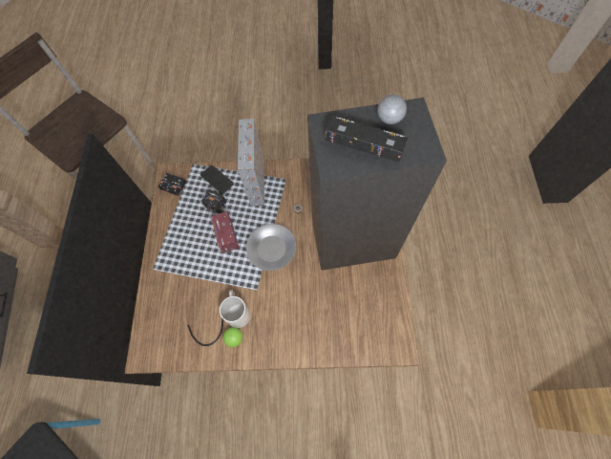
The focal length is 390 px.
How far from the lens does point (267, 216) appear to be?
5.114 ft

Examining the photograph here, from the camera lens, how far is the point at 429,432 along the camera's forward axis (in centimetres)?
191.9

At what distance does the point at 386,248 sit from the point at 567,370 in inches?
56.45

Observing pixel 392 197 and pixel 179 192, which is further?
pixel 179 192

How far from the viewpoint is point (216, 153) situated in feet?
8.691

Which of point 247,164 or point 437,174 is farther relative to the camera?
point 247,164

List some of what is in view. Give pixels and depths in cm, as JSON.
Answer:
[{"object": "box", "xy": [172, 184], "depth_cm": 160.7}, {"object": "mug", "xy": [235, 311], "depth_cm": 140.5}, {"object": "plate", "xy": [270, 247], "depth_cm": 150.0}]

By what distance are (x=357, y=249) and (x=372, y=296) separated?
8.57 inches

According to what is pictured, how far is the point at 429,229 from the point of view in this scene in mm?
2360

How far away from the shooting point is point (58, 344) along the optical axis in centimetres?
126.4

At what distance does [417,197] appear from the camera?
1.022 metres

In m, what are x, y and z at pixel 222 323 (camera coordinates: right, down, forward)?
(-0.296, 0.337, 1.386)

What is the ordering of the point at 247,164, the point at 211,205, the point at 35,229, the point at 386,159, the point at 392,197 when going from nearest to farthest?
1. the point at 386,159
2. the point at 392,197
3. the point at 247,164
4. the point at 211,205
5. the point at 35,229

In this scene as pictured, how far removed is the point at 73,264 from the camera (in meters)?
1.358

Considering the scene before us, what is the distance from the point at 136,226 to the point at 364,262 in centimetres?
110.5

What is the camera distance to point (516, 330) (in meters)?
2.102

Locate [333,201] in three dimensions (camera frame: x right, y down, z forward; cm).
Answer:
(7.0, -7.0, 96.7)

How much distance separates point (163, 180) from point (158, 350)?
26.92 inches
